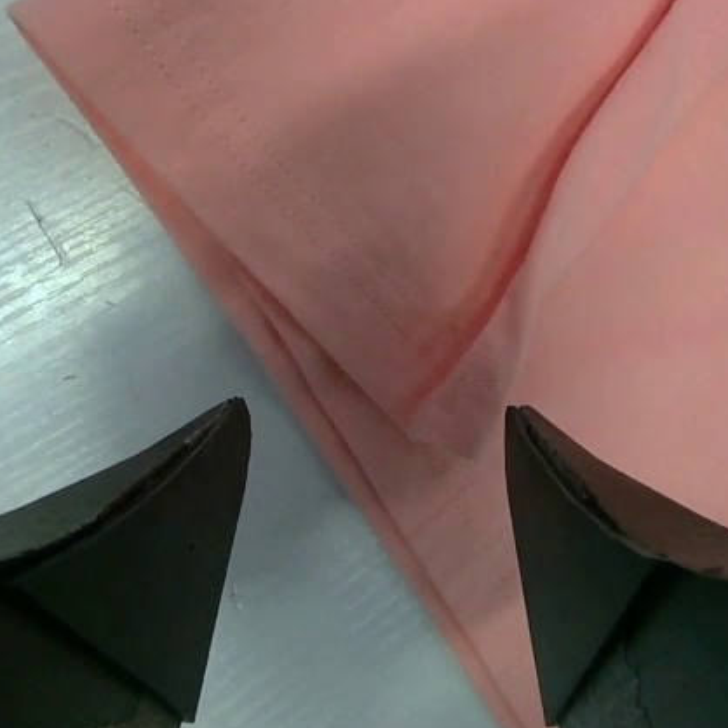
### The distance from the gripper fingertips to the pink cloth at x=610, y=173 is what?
3.8 inches

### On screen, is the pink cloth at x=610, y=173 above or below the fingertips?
above

